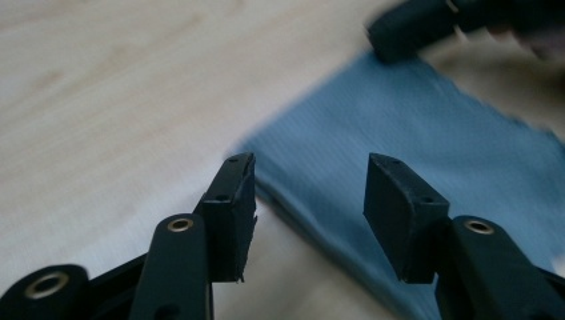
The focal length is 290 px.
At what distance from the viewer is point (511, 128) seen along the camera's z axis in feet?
0.47

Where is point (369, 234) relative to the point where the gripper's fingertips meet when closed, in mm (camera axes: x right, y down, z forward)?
(20, 19, -12)

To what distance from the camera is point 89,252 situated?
11.0cm

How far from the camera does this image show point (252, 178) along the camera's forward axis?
0.304ft

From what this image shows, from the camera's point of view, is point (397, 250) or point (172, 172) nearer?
point (397, 250)

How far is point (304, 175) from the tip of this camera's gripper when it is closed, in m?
0.01

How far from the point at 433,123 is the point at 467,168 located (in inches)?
1.26

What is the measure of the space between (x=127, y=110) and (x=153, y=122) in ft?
0.05

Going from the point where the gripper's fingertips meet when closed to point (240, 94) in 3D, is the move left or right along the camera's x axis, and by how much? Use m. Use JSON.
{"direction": "left", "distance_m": 0.032}

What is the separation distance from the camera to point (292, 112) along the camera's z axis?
14.5cm

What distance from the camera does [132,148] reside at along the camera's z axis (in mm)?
133

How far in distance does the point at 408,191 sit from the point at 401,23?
0.11 metres

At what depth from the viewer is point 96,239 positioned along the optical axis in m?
0.11

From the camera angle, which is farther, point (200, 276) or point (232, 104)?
point (232, 104)

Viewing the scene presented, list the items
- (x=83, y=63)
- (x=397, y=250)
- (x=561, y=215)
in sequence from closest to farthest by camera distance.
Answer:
(x=397, y=250), (x=561, y=215), (x=83, y=63)

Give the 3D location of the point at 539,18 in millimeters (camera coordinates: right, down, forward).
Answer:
(111, -61, 124)

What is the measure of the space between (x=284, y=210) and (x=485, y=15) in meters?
0.13

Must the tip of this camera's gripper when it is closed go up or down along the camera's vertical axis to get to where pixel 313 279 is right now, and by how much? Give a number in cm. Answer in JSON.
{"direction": "down", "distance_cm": 3.9}

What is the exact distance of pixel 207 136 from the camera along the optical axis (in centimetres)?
13.8

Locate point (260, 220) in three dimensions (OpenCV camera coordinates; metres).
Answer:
(-0.009, 0.025, 0.119)

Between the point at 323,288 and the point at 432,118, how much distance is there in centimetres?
10.0

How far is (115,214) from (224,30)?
0.12 m

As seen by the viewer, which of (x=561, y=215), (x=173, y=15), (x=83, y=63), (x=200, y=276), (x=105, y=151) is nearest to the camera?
(x=200, y=276)

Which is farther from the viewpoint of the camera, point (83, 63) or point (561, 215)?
point (83, 63)

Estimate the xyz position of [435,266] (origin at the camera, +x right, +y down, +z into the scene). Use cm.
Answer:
(3.8, 2.6, 7.0)

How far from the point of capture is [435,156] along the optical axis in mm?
124

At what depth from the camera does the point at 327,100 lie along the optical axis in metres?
0.15
